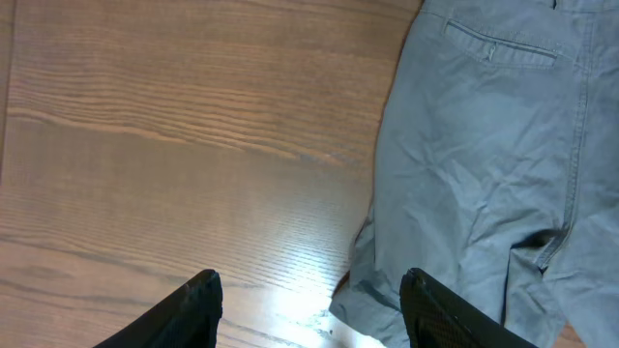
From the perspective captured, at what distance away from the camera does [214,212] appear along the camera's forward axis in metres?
0.440

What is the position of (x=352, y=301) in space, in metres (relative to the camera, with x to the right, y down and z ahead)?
(0.055, 0.171, 0.421)

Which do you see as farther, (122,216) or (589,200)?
(122,216)

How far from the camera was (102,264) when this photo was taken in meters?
0.466

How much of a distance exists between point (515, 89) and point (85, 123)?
0.590m

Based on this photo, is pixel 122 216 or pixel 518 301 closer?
pixel 518 301

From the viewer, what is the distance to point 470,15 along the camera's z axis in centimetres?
38.6

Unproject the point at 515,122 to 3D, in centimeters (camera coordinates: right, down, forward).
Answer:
(25.1, -6.4, 38.5)

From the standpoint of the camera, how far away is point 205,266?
445 millimetres

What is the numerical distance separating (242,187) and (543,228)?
389mm

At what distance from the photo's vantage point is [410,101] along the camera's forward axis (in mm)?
399

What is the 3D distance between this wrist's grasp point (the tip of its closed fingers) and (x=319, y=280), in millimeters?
349

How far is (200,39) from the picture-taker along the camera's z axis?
430 mm

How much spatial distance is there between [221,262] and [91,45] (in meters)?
0.366

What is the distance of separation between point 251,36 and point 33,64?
0.338 metres

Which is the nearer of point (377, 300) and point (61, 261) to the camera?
point (377, 300)

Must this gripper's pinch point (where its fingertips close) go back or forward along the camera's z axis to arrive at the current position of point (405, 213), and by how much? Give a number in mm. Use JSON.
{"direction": "forward", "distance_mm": 311}

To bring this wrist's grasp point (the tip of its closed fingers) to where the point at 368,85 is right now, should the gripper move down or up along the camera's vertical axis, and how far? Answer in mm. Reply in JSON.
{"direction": "up", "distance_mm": 148}

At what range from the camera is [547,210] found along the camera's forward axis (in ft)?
1.261

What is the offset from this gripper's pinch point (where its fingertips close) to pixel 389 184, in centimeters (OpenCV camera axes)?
(10.1, -2.1, 31.2)

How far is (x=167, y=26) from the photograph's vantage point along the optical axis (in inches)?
17.15

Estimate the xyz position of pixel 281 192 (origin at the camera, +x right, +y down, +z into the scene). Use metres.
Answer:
(-0.040, 0.025, 0.426)

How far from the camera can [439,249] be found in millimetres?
403

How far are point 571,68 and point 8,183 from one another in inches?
31.44

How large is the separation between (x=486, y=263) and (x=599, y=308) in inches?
5.53
